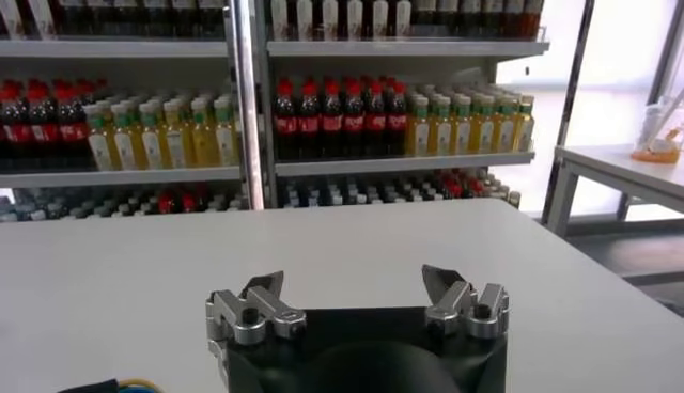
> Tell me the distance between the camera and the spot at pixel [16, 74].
It's roughly 1222 millimeters from the lens.
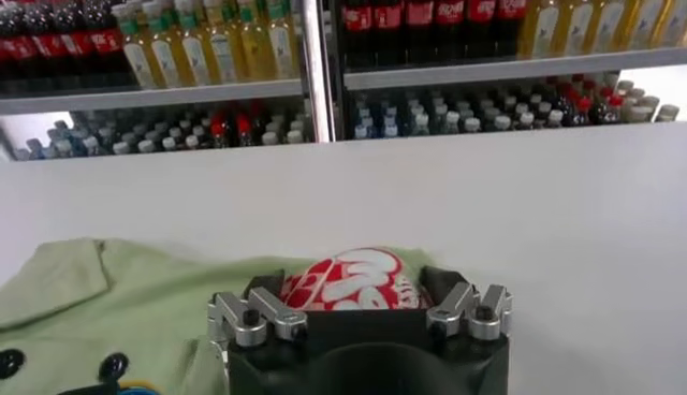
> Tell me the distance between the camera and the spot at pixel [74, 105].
It's roughly 913 millimeters from the lens.
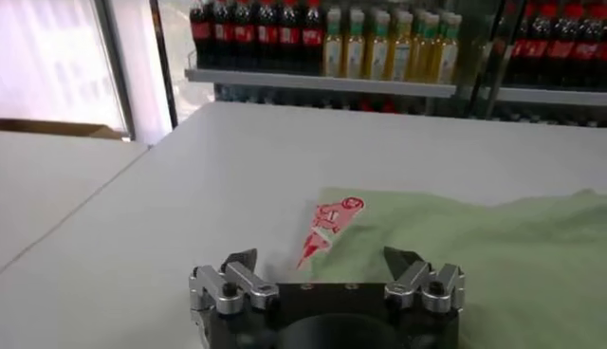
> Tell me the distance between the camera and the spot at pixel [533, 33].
It's roughly 933 millimeters from the lens.
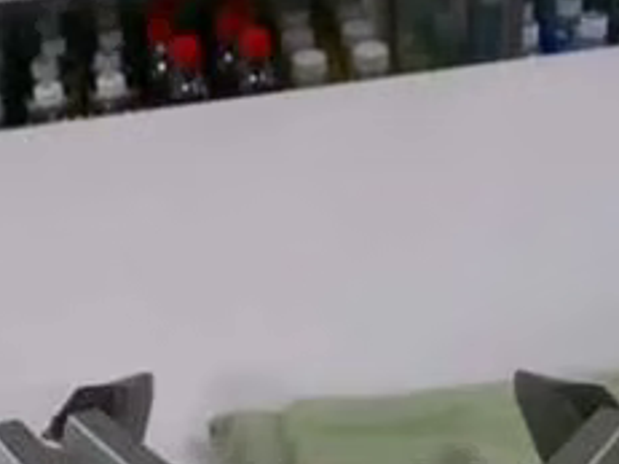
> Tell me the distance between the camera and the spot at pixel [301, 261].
It's roughly 309 millimeters from the lens.
